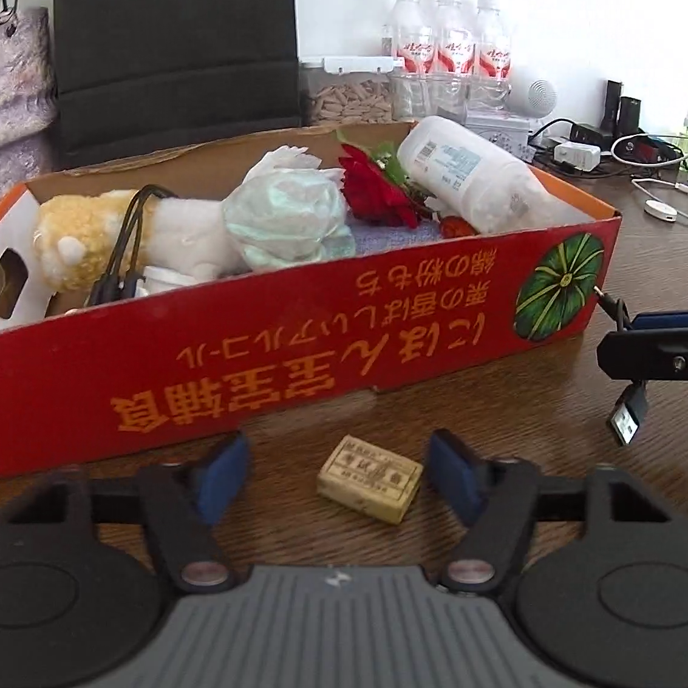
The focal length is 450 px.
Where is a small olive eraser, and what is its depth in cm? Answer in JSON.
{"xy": [371, 480], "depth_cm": 14.5}
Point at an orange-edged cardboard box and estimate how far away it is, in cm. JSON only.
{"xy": [20, 387], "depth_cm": 12.7}
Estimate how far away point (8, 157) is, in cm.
37.1
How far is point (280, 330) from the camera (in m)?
0.153
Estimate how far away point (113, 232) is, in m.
0.215
